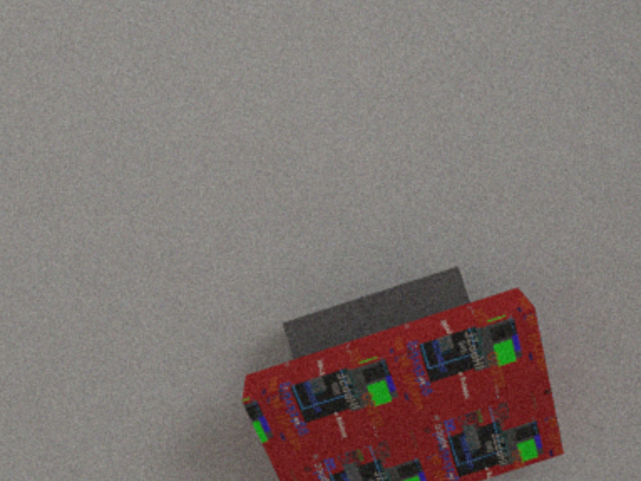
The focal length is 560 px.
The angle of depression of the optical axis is 82 degrees.
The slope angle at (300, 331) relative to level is 0 degrees.
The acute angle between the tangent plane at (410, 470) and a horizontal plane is 28 degrees.
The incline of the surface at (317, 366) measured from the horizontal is 62 degrees.
